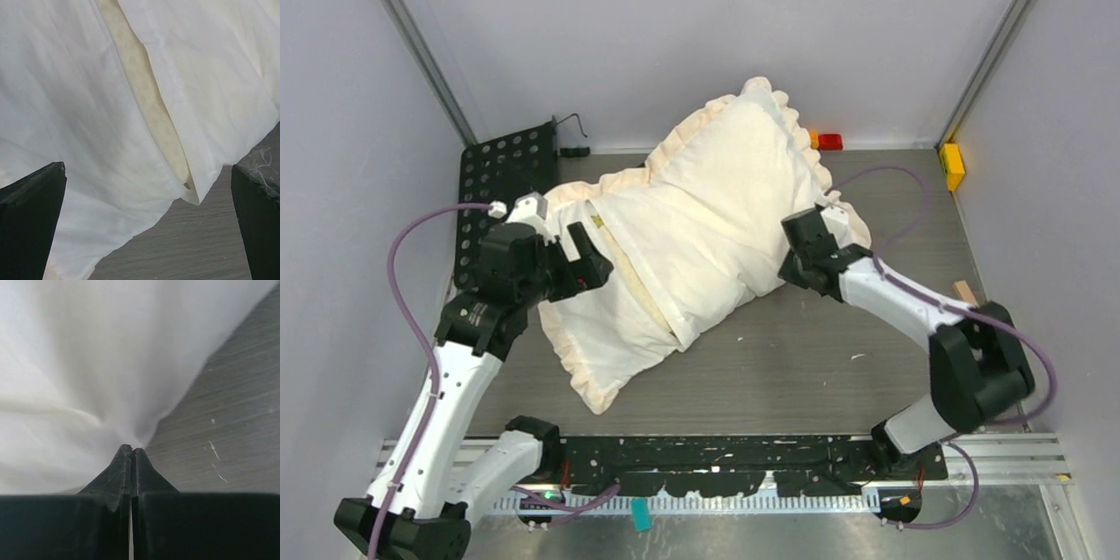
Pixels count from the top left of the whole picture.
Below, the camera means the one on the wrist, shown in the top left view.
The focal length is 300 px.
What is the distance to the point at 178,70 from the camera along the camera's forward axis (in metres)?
0.290

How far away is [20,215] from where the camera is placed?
100 millimetres

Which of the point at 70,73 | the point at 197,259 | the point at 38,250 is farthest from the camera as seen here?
the point at 197,259

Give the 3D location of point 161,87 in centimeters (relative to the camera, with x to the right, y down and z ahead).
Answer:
(2.1, -5.0, 28.3)

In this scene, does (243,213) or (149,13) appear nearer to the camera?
(243,213)

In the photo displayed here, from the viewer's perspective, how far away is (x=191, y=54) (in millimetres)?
299

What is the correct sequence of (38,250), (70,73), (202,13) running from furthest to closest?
(202,13), (70,73), (38,250)

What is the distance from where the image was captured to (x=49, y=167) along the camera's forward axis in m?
0.132

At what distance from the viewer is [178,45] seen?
0.952 feet

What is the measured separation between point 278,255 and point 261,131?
11.90 inches

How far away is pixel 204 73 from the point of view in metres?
0.308

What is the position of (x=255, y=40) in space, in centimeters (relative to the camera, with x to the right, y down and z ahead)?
(13.9, -11.9, 34.5)

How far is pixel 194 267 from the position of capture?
424 mm

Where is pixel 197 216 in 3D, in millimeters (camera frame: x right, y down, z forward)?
(83, 111, 427)

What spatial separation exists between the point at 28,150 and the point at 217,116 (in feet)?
0.661

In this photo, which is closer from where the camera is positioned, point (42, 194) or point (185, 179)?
point (42, 194)

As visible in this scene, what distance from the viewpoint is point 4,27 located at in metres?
0.260

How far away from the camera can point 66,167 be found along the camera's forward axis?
298 mm

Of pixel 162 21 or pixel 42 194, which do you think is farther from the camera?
pixel 162 21

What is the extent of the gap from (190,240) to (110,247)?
13.2cm

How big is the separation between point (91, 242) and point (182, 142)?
15.4cm

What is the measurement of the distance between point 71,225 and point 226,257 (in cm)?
25.1

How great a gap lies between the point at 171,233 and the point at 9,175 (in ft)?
0.736
